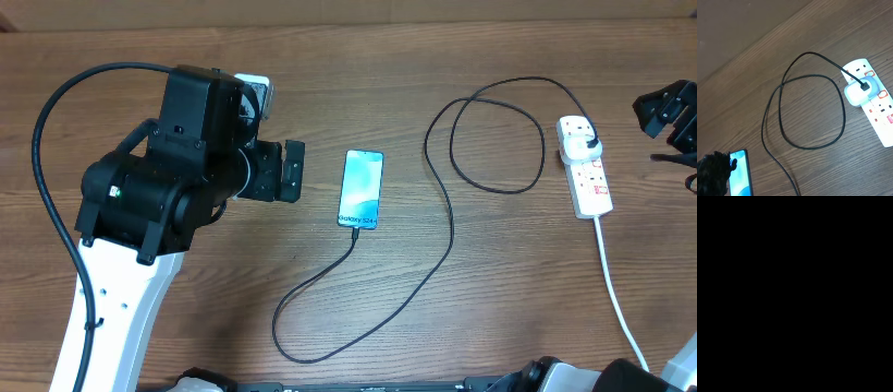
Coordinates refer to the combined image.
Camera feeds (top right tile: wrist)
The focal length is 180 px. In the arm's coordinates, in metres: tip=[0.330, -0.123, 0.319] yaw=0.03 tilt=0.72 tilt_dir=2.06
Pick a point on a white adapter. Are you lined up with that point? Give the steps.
White adapter: at (856, 90)
Where the gripper would land if lowered straight down: (870, 140)
Offset right in the picture ≈ -0.018 m
Offset up in the picture ≈ 0.106 m
Picture right, in the arm's axes = (cos(yaw), sin(yaw)) = (cos(0.03), sin(0.03)) = (1.000, 0.030)
Picture up, in the arm's axes = (-sin(yaw), cos(yaw)) = (-0.030, 1.000)
Move = offset right · picture right + offset up · picture up = -0.018 · (1.000, 0.030) + 0.106 · (-0.030, 1.000) = (-0.021, 0.105) m
Goal = tip + move = (0.330, -0.123) + (-0.021, 0.105) = (0.309, -0.018) m
Distance to move = √((-0.021)² + 0.105²) = 0.107 m
Lined up (within 0.02 m)? 0.107 ≥ 0.02, so no
